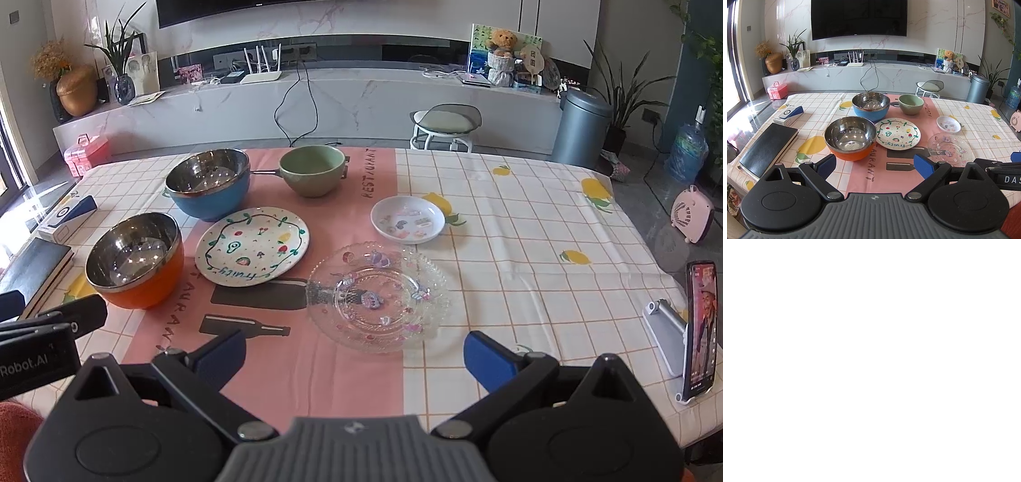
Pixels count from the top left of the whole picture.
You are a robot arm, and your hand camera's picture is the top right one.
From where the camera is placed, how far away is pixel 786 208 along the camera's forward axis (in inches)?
1.67

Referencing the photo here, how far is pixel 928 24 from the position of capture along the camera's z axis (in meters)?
1.27

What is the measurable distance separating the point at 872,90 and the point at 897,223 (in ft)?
5.45

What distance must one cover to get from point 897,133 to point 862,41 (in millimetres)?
1556

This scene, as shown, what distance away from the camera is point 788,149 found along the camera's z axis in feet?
1.15

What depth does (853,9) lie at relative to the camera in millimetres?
1192

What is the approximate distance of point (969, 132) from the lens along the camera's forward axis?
1.378ft

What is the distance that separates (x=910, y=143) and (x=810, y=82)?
1688 mm

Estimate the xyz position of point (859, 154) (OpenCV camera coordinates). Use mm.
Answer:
(-31, 69, 294)

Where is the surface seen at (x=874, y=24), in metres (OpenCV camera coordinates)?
(-0.004, -1.140, 1.300)

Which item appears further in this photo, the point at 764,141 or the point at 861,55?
the point at 861,55

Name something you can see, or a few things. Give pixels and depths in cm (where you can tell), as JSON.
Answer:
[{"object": "orange steel bowl", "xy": [850, 138], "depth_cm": 34.9}, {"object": "blue steel bowl", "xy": [871, 106]}, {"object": "black notebook", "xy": [768, 145], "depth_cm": 32.4}, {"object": "green bowl", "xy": [910, 104]}, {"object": "clear glass plate", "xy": [950, 149]}, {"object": "blue-white box", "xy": [788, 115], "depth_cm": 44.9}]

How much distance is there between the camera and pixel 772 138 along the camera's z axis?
1.142ft

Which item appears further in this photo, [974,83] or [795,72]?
[795,72]

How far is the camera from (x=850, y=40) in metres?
1.52

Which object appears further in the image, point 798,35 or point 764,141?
point 798,35

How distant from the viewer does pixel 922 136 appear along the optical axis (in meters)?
0.41

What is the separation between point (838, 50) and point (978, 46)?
1989 mm
